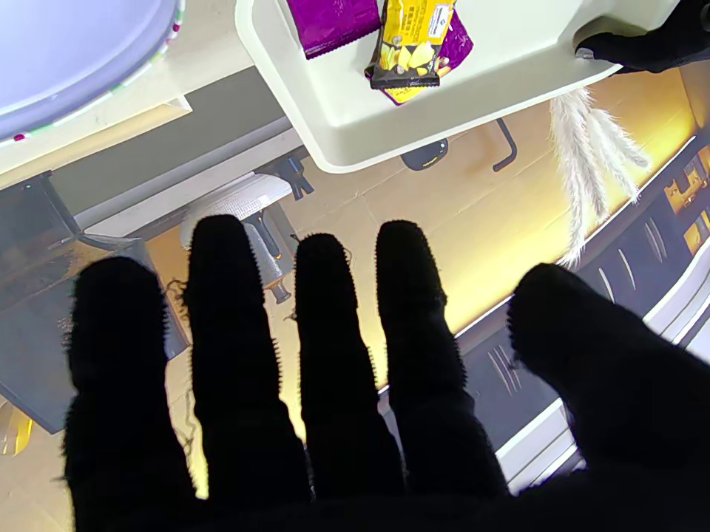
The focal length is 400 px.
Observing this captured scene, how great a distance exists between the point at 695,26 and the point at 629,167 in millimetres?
537

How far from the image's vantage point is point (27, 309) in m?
0.421

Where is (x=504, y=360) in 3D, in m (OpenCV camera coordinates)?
(0.240, 0.152, 0.653)

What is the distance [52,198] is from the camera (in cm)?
43.5

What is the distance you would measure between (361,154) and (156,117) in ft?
0.898

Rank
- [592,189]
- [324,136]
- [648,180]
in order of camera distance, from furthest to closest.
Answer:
[648,180] → [592,189] → [324,136]

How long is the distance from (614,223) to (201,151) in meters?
0.716

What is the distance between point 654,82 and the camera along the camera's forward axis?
84.6cm

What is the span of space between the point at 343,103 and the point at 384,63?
0.242ft

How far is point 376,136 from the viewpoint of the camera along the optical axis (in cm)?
37.6

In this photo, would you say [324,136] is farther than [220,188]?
No

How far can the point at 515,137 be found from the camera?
2.187ft

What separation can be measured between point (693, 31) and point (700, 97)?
2.620 feet

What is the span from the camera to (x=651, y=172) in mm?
807

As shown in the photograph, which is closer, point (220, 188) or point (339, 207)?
point (220, 188)

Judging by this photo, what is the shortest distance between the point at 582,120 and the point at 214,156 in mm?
642

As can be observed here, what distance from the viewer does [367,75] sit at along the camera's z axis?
32.6 cm

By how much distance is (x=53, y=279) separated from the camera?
431 millimetres

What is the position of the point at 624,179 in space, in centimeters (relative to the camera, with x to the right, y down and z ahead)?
(51.1, -16.3, 76.7)

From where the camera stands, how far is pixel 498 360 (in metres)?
0.650

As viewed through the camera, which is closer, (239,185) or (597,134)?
(239,185)

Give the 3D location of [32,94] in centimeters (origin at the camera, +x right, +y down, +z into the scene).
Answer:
(-13.7, -7.3, 16.7)

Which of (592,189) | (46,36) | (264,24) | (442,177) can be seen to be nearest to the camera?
(46,36)
